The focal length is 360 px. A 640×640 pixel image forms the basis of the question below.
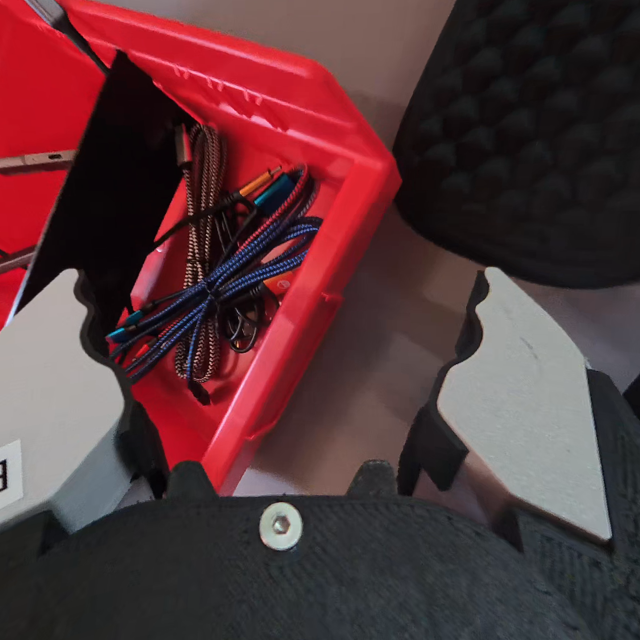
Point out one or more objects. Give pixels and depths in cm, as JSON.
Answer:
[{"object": "black divider", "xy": [116, 184], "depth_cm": 19.8}, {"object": "grey hub", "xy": [30, 158], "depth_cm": 22.3}, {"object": "red bin", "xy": [227, 68], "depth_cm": 12.4}]

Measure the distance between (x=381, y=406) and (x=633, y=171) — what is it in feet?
0.48

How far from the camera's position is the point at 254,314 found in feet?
0.71

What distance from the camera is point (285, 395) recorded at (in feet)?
0.62

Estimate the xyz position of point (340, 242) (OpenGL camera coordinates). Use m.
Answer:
(0.008, 0.034, -0.152)

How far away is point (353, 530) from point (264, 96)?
0.14 metres

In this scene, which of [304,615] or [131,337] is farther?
[131,337]

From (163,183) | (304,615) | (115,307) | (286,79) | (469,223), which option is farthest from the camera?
(115,307)

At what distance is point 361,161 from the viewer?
14.5 centimetres

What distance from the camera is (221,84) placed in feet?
0.46

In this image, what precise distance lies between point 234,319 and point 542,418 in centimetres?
17.4

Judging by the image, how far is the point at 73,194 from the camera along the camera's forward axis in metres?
0.18

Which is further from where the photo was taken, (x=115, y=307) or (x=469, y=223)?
(x=115, y=307)

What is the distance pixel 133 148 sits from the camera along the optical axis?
0.20 m

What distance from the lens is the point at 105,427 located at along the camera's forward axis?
0.07 metres

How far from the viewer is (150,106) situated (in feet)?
0.62

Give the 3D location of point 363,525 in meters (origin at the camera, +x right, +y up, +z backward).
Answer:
(0.005, -0.028, -0.054)
